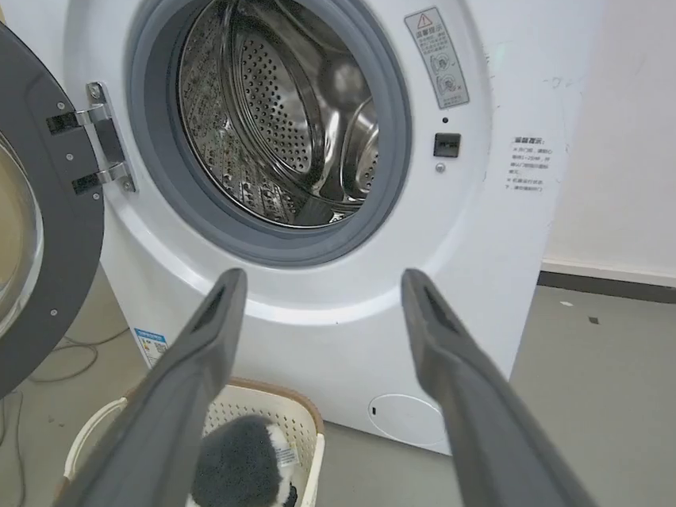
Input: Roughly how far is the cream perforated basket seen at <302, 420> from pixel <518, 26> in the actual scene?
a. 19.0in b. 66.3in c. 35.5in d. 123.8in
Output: a
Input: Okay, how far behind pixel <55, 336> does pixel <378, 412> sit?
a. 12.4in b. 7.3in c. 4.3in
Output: c
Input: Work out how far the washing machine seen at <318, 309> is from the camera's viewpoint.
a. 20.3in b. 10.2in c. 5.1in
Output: a
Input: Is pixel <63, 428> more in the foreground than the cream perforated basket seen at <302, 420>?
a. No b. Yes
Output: a
